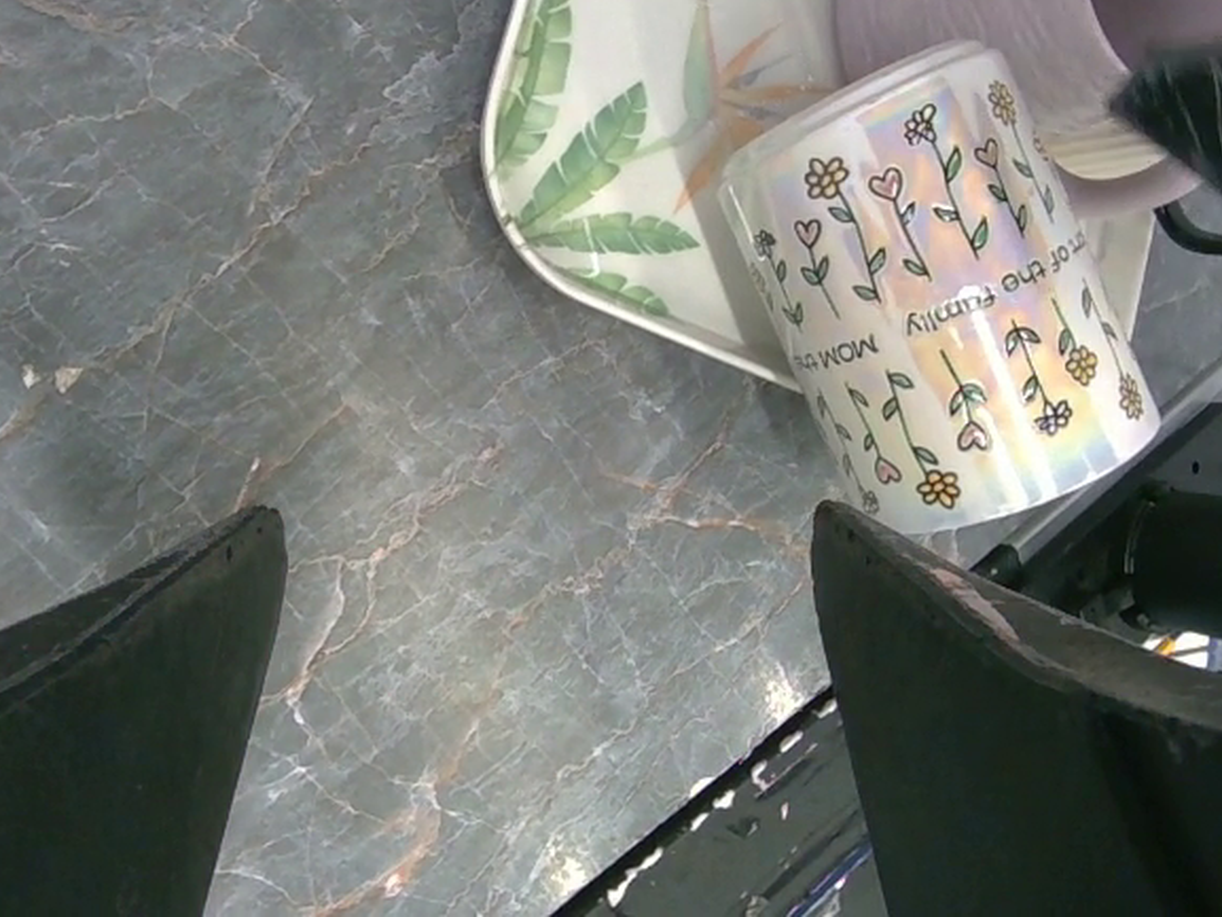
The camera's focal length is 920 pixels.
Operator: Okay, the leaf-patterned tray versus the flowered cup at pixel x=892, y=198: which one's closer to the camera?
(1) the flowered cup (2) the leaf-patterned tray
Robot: 1
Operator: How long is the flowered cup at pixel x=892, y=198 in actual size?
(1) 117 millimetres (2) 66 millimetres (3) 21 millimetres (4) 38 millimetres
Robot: 1
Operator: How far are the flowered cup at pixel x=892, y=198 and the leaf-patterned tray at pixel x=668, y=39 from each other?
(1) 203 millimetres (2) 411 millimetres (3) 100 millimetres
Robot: 3
